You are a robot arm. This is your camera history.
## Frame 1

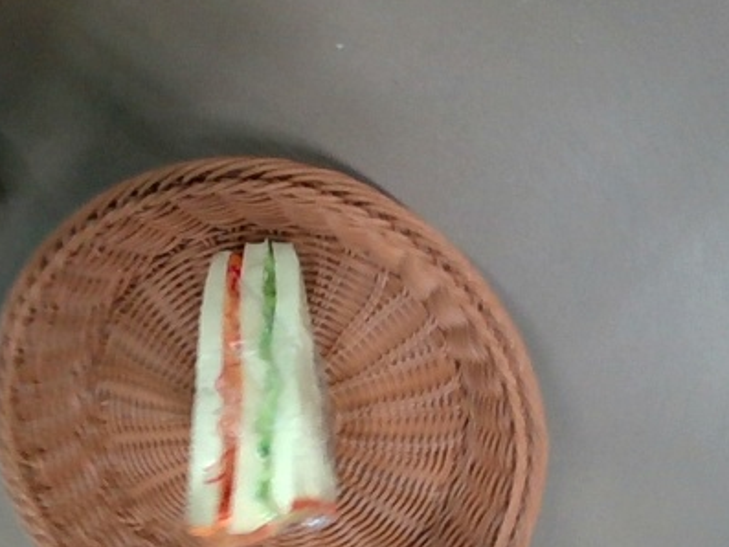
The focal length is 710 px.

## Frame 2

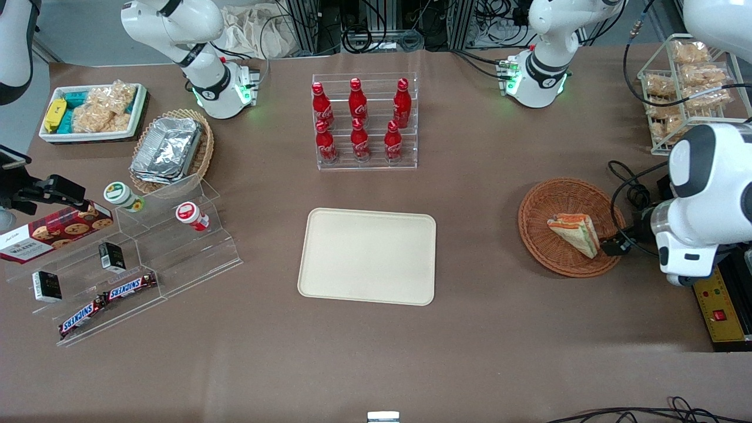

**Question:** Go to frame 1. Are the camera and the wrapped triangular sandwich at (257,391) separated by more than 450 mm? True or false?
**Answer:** False

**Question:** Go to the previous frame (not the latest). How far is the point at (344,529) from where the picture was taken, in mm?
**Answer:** Around 402 mm

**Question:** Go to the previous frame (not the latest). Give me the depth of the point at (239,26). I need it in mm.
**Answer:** Around 367 mm

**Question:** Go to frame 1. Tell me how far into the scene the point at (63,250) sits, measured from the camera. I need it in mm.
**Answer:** Around 344 mm

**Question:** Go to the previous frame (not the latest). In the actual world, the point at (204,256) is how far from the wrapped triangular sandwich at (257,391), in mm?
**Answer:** Around 101 mm

